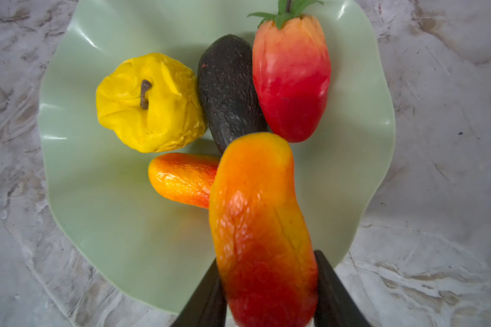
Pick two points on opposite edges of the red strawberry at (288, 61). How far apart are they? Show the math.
True size ≈ 4.3 cm
Edges: (253, 64), (329, 58)
Size in pixels = √((329 − 253)² + (64 − 58)²) = 76 px
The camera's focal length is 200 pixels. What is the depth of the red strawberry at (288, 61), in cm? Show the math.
Depth = focal length × true size / size in pixels = 200 × 4.3 / 76 = 11.3 cm
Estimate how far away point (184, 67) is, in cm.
13.7
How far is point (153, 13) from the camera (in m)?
0.15
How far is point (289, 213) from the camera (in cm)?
7.4
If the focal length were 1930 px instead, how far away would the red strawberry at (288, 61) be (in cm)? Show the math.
Depth = focal length × true size / size in pixels = 1930 × 4.3 / 76 = 109.2 cm
